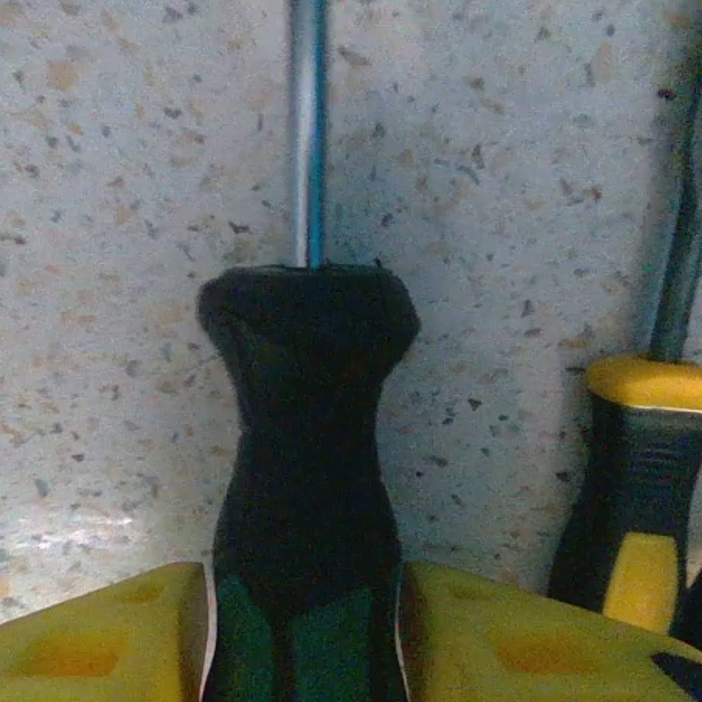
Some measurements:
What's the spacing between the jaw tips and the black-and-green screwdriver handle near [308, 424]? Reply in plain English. approx 4 centimeters
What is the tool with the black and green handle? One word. Screwdriver
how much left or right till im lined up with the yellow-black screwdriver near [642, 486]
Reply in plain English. Estimate: 4 centimeters right.
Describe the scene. A screwdriver with a black and green handle lies on a pale speckled surface, its metal shaft pointing up and its handle between two yellow gripper fingers. To the right is another tool with a yellow and black handle and a dark shaft, partly cut off by the edge of the photo.
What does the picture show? Yellow gripper fingers on either side of a black and green screwdriver handle on a speckled surface, with a yellow and black tool to the right.
